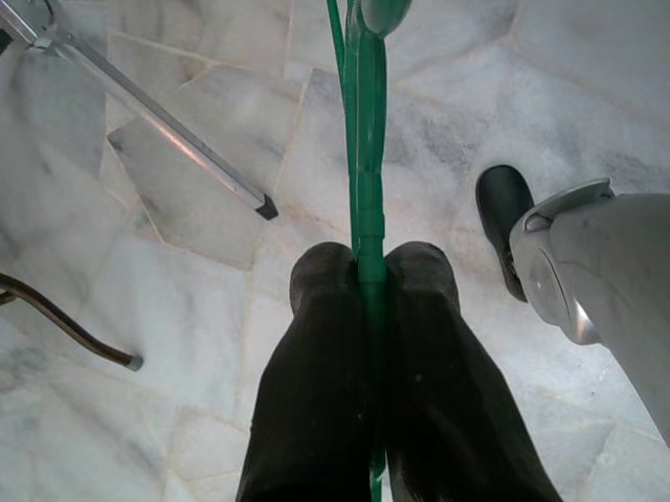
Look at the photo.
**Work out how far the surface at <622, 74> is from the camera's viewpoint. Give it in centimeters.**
I'd say 51.5cm.

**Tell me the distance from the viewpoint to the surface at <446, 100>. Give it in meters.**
The depth is 0.565m.

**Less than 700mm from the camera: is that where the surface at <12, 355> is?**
no

